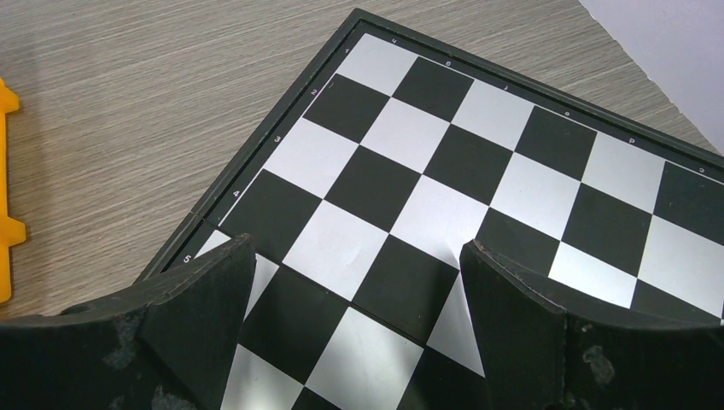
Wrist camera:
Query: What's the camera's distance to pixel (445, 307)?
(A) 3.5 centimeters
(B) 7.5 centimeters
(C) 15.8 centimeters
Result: (C) 15.8 centimeters
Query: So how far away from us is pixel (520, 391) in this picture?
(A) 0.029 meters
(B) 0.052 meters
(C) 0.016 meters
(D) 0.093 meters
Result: (D) 0.093 meters
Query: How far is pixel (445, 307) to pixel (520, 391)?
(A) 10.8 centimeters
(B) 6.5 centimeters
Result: (B) 6.5 centimeters
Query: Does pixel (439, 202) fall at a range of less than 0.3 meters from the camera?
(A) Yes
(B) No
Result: (A) Yes
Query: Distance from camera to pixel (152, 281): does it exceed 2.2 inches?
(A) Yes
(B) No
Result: (A) Yes
